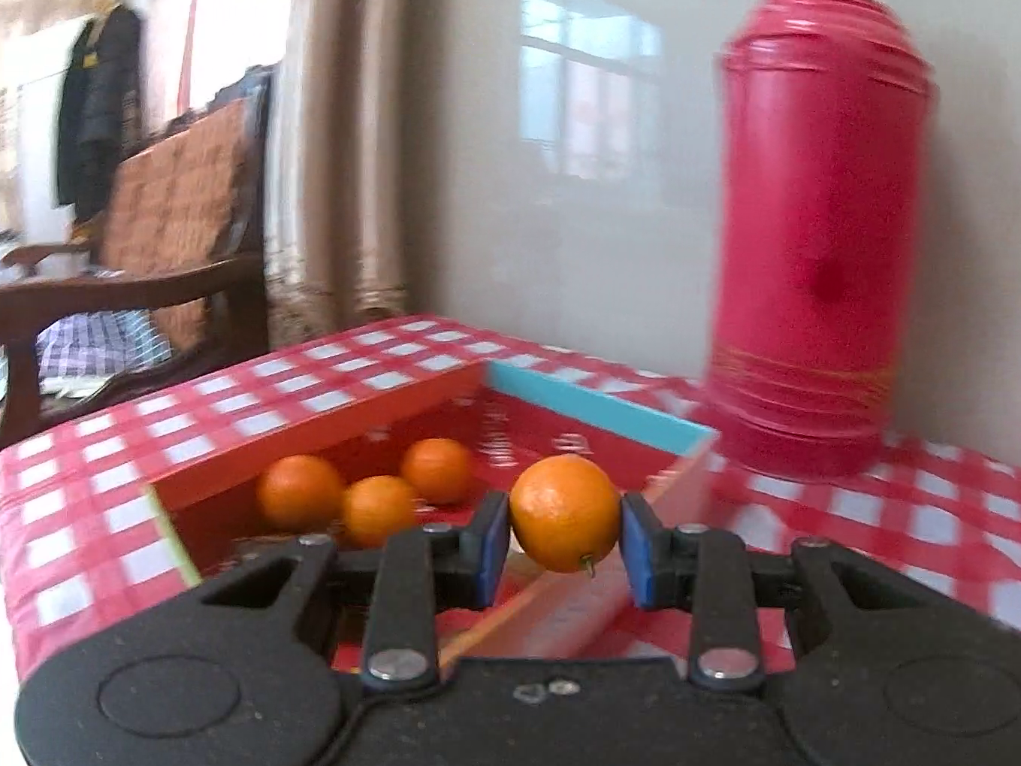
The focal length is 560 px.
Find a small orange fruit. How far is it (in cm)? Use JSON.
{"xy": [564, 507], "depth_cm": 12.3}
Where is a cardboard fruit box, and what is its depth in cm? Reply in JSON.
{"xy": [514, 416], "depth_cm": 36.9}
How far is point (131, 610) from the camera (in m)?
0.192
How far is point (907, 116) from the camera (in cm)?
26.5
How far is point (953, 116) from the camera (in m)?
0.334
